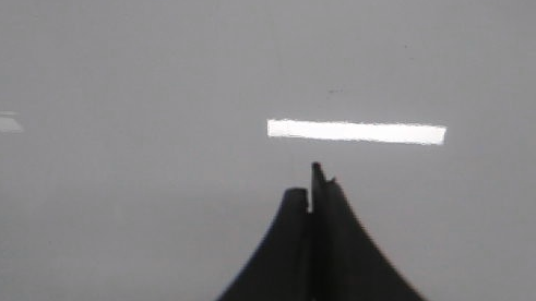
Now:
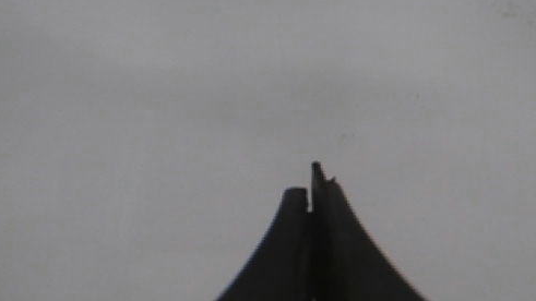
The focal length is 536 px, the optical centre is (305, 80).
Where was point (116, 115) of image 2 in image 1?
[87, 74]
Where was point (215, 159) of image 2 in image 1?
[190, 122]
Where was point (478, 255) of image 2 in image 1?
[487, 231]
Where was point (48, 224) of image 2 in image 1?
out of view
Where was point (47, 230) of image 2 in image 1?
out of view
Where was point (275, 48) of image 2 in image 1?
[258, 1]
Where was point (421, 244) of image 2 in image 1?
[421, 220]
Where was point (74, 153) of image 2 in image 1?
[36, 118]
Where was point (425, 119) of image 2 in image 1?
[413, 71]
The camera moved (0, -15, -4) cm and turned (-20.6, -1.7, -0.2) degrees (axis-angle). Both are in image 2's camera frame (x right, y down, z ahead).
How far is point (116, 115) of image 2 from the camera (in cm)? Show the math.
Same point in image 1: (87, 74)
Lens distortion: small
Without the rotation = (87, 74) rotated by (20.6, 1.7, 0.2) degrees = (91, -128)
Parallax in y = -128 - 115 = -243 px
Pixels from centre = -128 - 80 = -208 px
Depth = (focal length * move down - pixels from centre * move ahead) / parallax = (536 * (-15) - (-208) * (-4)) / (-243) = (-8040 - 832) / (-243) = -8872 / (-243) = 36.5 cm
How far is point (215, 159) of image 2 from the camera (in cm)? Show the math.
Same point in image 1: (190, 122)
Lens distortion: small
Without the rotation = (190, 122) rotated by (20.6, 1.7, 0.2) degrees = (203, -75)
Parallax in y = -75 - 159 = -234 px
Pixels from centre = -75 - 80 = -155 px
Depth = (focal length * move down - pixels from centre * move ahead) / parallax = (536 * (-15) - (-155) * (-4)) / (-234) = (-8040 - 620) / (-234) = -8660 / (-234) = 37.0 cm
